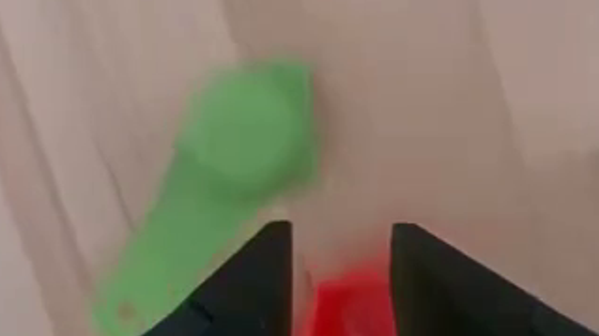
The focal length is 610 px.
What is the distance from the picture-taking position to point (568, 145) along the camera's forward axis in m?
0.242

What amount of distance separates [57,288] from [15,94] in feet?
0.289

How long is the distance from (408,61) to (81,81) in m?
0.137

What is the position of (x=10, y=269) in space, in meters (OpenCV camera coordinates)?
(-0.131, 0.046, 0.273)

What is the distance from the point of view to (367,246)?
0.844ft

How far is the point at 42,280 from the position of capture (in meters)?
0.272

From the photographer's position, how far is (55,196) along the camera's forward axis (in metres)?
0.264

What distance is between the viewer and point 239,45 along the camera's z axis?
245 mm

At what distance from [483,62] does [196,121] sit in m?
0.116

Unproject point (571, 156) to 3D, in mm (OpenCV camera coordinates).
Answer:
(109, -5, 243)

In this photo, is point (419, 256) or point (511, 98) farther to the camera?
point (511, 98)

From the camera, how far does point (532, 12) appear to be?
23.3cm

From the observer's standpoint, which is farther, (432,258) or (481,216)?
(481,216)

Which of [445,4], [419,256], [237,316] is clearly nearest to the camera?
[237,316]

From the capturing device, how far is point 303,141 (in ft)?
0.805

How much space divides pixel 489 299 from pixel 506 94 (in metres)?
0.182

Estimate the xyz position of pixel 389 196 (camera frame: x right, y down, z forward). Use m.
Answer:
(0.037, 0.011, 0.252)

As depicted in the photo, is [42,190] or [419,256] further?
[42,190]

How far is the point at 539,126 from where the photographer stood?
0.242m

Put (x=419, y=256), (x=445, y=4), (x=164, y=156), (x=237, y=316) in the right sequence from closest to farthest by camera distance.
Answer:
(x=237, y=316) < (x=419, y=256) < (x=445, y=4) < (x=164, y=156)

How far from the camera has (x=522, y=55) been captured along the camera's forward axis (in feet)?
0.777

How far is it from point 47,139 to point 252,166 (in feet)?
0.312

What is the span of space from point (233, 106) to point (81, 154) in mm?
76
